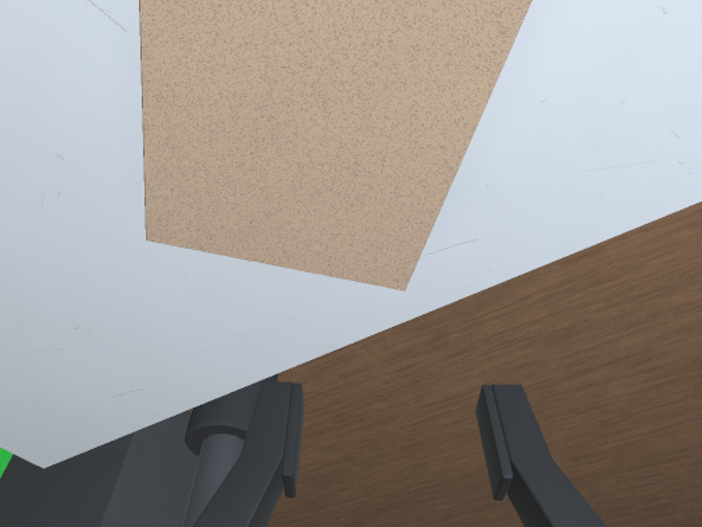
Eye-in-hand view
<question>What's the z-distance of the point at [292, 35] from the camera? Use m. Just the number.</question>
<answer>0.259</answer>
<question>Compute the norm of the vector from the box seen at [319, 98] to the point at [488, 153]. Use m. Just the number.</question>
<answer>0.132</answer>
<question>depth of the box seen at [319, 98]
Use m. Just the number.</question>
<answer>0.279</answer>
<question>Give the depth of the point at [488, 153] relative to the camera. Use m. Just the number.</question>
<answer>0.352</answer>
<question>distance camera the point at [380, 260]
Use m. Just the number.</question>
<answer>0.351</answer>
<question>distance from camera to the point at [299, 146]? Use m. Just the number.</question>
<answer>0.297</answer>
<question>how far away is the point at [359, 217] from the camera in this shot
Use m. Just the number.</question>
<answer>0.328</answer>
